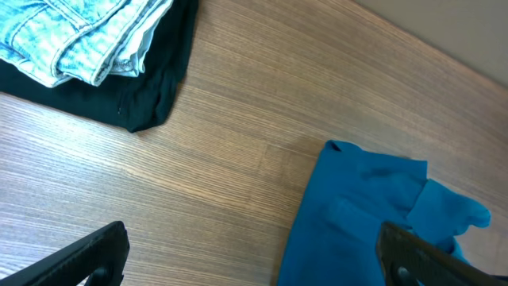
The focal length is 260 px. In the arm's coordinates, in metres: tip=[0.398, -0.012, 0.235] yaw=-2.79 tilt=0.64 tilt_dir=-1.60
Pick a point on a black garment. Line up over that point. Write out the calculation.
Black garment: pixel (151, 87)
Spot straight below the gripper: (200, 193)
Offset right in the picture ≈ -0.064 m
Offset up in the picture ≈ 0.125 m
Picture right, in the arm's axes = (cos(yaw), sin(yaw)) = (cos(-2.79), sin(-2.79)) = (-0.939, -0.344)
Picture up, in the arm's axes = (-sin(yaw), cos(yaw)) = (0.344, -0.939)
Move = offset right × picture right + offset up × picture up = -0.064 × (-0.939, -0.344) + 0.125 × (0.344, -0.939) = (0.103, -0.095) m
Goal = tip + move = (0.398, -0.012) + (0.103, -0.095) = (0.501, -0.107) m
Length of the move = √(0.103² + (-0.095)²) = 0.140 m
Lined up before moving (within 0.02 m)? 0.140 ≥ 0.02, so no
